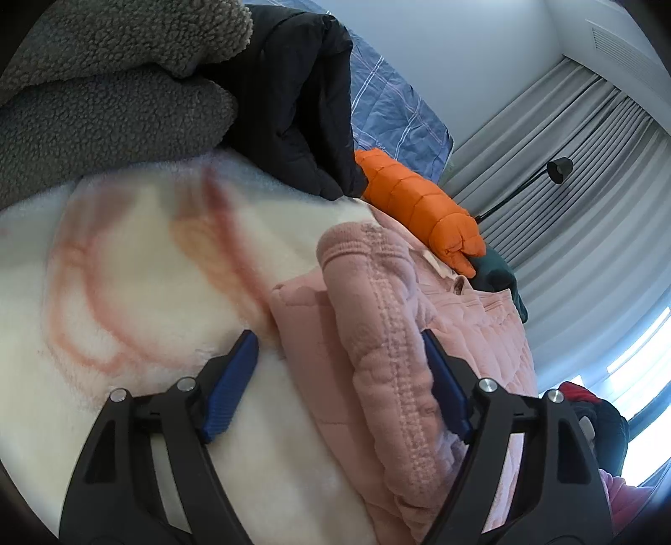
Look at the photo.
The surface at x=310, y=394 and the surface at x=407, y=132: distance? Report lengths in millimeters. I get 1216 millimetres.
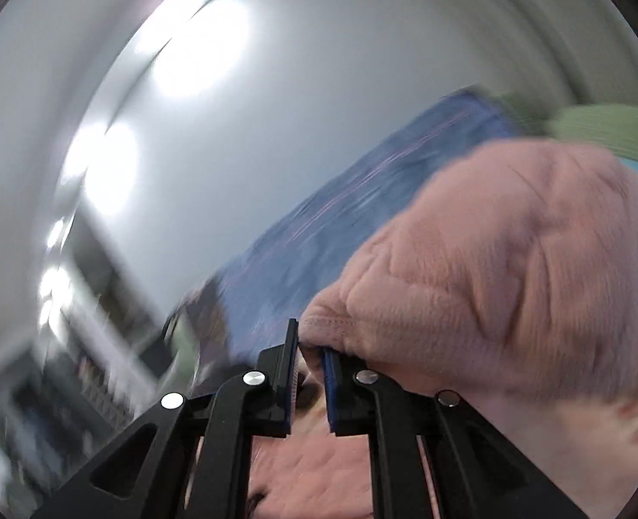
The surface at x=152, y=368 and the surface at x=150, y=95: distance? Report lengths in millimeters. I get 2947 millimetres.
